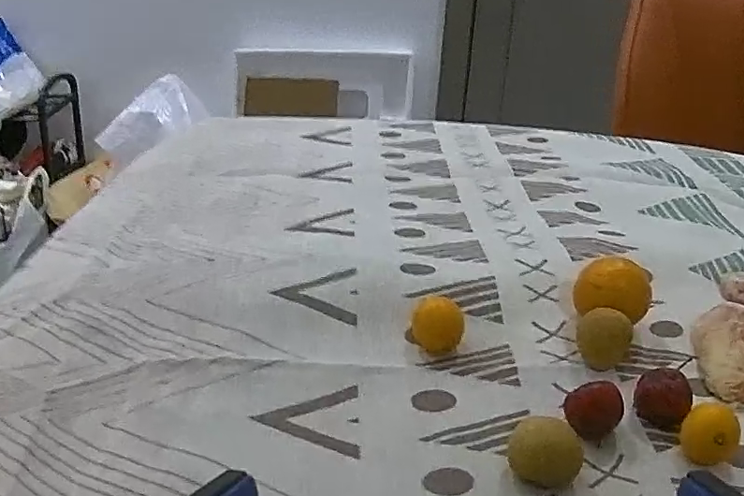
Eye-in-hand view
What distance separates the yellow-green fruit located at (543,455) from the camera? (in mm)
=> Around 247 mm.
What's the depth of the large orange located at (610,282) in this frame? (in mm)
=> Maybe 330 mm.
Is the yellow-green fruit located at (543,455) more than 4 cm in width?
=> no
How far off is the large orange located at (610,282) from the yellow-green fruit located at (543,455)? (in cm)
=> About 11.4 cm.
